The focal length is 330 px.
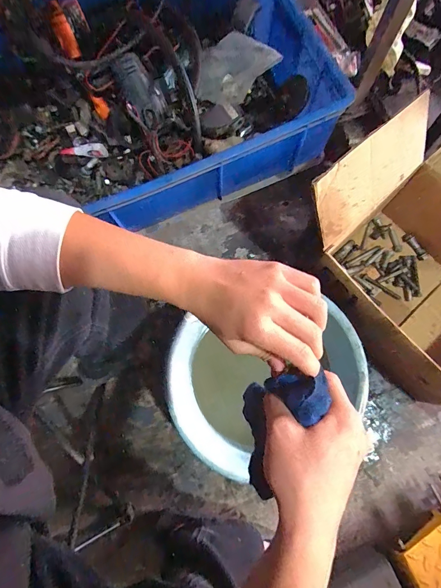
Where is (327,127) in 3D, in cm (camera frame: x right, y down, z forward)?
(19.2, -29.7, 58.2)

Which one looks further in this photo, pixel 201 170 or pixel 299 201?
pixel 299 201

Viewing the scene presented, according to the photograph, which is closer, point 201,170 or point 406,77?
point 201,170

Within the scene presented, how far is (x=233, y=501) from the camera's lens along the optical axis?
0.729 m

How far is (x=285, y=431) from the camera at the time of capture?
9.92 inches

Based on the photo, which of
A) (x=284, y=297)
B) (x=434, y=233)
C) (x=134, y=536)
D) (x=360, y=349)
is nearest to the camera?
(x=284, y=297)

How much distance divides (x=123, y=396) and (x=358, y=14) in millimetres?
1222

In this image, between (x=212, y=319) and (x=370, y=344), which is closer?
(x=212, y=319)

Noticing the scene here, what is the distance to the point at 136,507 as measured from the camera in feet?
2.371

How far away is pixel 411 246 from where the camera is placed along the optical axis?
0.841 metres

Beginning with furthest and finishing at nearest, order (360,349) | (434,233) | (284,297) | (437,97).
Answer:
1. (437,97)
2. (434,233)
3. (360,349)
4. (284,297)

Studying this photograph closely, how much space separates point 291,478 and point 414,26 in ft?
3.727

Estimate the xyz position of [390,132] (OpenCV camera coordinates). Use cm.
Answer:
(29.9, -28.4, 57.2)

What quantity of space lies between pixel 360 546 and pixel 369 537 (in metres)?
0.028

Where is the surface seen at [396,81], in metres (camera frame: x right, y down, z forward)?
(0.462, -0.558, 0.856)

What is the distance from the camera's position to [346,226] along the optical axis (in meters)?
0.647

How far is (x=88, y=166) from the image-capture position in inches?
25.88

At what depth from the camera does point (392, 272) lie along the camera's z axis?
31.58 inches

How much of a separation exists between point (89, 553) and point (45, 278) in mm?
672

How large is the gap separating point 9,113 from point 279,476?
0.805 m

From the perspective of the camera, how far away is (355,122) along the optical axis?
827mm

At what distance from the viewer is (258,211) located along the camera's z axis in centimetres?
88.9

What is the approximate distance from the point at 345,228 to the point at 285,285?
44.0 cm
